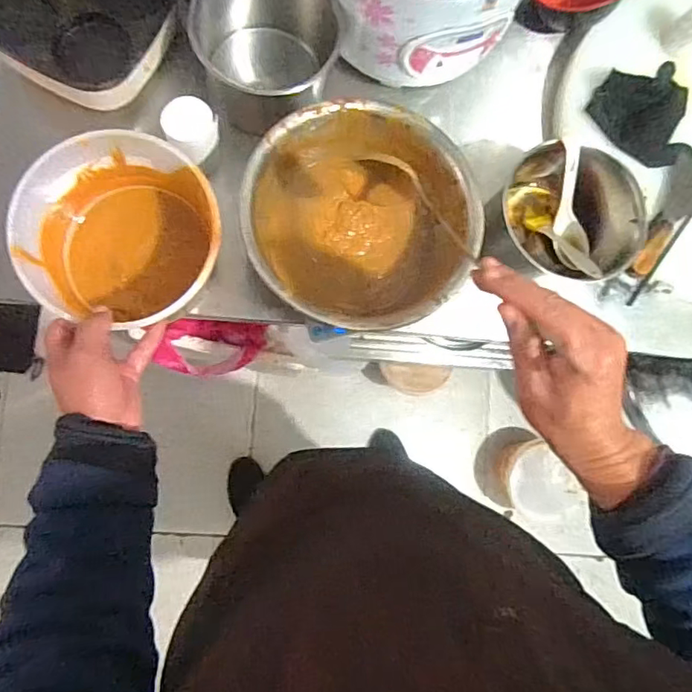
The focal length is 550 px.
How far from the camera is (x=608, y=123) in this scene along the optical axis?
67.5 cm

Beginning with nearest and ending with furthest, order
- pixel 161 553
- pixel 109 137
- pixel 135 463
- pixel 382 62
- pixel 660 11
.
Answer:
pixel 135 463
pixel 109 137
pixel 382 62
pixel 660 11
pixel 161 553

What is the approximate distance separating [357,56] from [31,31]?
13.82 inches

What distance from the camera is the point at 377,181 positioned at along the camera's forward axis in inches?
19.82

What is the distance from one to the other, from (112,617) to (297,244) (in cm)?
39.4

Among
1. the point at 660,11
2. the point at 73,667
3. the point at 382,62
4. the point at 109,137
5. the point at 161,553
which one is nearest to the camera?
the point at 73,667

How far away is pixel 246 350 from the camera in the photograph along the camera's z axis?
0.978 metres

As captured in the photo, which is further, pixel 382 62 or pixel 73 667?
pixel 382 62

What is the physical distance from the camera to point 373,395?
4.581 ft

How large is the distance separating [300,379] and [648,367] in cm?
74.9

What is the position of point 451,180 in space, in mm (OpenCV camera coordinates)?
(105, -169, 571)

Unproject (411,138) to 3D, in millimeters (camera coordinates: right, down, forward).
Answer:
(67, -216, 580)

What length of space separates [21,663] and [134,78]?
0.546 meters

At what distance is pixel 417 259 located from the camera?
2.008 ft

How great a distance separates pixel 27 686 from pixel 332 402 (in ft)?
3.573

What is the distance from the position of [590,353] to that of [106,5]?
1.935ft

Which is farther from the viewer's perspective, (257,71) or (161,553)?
(161,553)

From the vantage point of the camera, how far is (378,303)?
61.9 centimetres

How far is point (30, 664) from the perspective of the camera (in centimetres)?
33.4

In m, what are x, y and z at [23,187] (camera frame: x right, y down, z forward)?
(-0.289, -0.142, 0.479)

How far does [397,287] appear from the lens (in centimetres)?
61.7

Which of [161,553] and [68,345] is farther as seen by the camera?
[161,553]

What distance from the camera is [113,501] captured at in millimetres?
418
